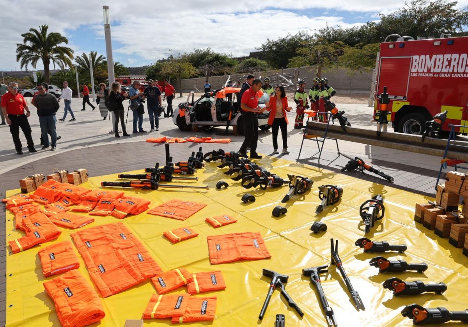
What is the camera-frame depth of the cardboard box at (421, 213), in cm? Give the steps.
Edges: (415, 206), (434, 206)
Physical size across the view ≈ 27.7 cm
Apparent size = 434 - 415 = 19 px
Focal length ≈ 330 px
Depth = focal length × physical size / apparent size = 330 × 27.7 / 19 = 481.1 cm
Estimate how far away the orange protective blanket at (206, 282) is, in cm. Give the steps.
Edges: (187, 285), (224, 279)
Physical size across the view ≈ 38.3 cm
Apparent size = √((224 - 187)² + (285 - 279)²) = 37 px
Depth = focal length × physical size / apparent size = 330 × 38.3 / 37 = 341.6 cm
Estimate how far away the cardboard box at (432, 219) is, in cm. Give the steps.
Edges: (434, 207), (434, 229)
Physical size across the view ≈ 30.5 cm
Apparent size = 229 - 207 = 22 px
Depth = focal length × physical size / apparent size = 330 × 30.5 / 22 = 457.5 cm
